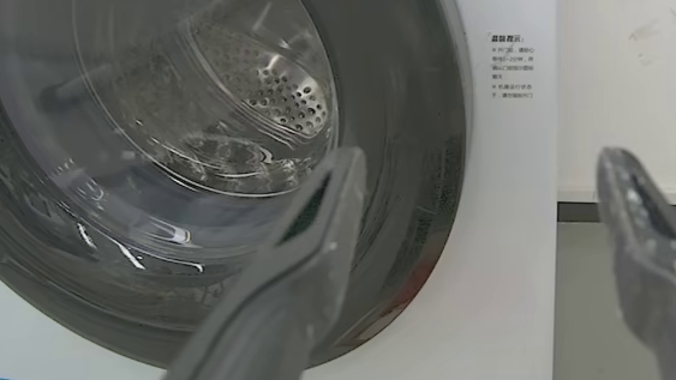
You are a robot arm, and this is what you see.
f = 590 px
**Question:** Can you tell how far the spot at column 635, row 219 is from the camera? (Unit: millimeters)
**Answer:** Around 85 millimeters

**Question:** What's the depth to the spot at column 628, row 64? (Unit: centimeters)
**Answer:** Around 96.1 centimeters

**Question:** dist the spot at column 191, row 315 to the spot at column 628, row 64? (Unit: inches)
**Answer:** Around 32.1 inches

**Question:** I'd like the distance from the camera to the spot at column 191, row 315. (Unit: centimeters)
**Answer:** Around 56.8 centimeters

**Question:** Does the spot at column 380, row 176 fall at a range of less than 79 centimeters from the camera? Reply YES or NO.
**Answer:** YES

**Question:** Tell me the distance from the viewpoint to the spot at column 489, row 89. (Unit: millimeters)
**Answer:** Around 414 millimeters

